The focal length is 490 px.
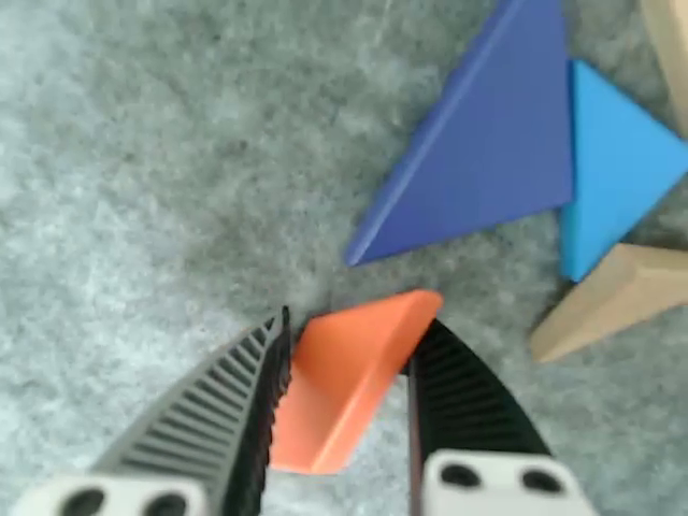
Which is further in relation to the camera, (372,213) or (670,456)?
(670,456)

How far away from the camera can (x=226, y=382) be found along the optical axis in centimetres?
9.3

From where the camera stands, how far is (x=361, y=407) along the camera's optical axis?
0.307 ft

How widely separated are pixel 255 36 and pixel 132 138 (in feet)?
0.095

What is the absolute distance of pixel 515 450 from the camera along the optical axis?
0.078 meters

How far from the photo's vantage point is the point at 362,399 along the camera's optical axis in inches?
3.65

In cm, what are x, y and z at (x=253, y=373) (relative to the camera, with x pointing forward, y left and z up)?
(9.7, 1.6, -2.4)

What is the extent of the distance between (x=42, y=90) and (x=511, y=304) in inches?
4.06

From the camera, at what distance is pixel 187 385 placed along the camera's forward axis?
9.2cm

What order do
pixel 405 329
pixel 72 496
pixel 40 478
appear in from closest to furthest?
pixel 72 496 < pixel 405 329 < pixel 40 478

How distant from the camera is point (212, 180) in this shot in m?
0.093

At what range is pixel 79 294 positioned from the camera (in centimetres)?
10.2

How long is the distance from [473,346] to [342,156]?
57 millimetres

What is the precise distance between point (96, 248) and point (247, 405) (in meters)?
0.044

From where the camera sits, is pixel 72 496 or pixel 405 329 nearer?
pixel 72 496

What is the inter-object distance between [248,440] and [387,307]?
0.112 feet

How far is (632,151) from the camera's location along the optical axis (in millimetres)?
89

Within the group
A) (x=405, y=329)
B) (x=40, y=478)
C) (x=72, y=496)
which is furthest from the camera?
(x=40, y=478)

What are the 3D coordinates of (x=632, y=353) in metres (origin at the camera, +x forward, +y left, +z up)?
(0.122, -0.075, -0.025)

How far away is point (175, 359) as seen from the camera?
111mm

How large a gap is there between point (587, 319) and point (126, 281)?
96 millimetres

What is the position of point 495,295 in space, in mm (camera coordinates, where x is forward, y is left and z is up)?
(110, -36, -10)

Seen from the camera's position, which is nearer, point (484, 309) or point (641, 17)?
point (641, 17)
